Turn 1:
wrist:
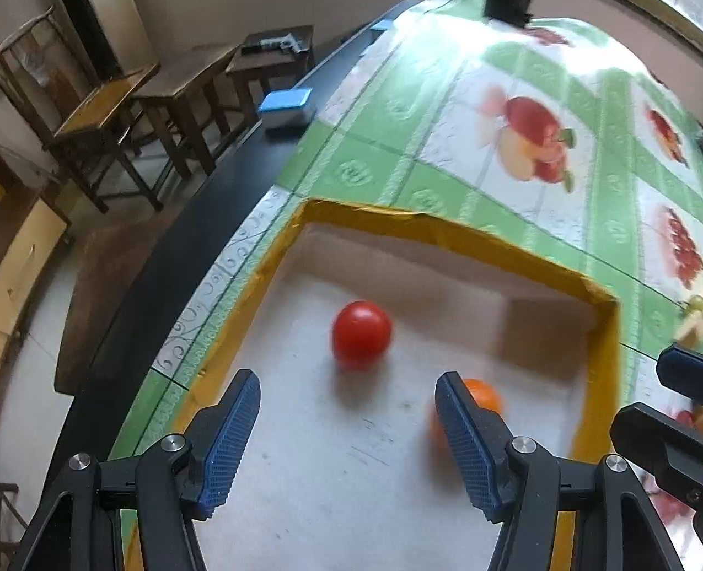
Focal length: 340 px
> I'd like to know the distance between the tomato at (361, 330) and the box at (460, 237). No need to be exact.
Roughly 7 cm.
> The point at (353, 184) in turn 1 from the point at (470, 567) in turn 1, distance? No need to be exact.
Roughly 24 cm.
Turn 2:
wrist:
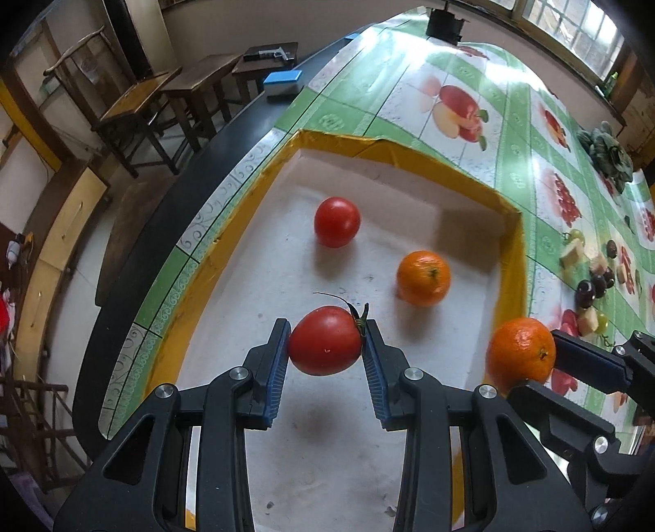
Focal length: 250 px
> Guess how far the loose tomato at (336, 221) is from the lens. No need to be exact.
Roughly 15 cm.
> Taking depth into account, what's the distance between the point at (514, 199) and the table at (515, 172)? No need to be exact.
Roughly 5 cm.
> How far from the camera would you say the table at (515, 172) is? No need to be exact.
Roughly 22 cm.
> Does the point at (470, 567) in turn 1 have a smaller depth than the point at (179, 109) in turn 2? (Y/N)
Y.
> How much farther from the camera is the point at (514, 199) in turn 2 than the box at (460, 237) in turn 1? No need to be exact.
4 cm.
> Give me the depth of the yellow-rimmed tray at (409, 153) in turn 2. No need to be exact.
Roughly 16 cm.
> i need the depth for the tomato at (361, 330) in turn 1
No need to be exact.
Roughly 15 cm.
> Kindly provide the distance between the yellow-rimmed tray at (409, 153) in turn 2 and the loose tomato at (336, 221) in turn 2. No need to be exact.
Roughly 7 cm.
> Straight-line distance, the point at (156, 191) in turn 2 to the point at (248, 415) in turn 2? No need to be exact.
Roughly 69 cm.
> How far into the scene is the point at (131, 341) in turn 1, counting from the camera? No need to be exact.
Roughly 19 cm.
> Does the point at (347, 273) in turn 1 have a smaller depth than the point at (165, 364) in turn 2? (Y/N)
N.
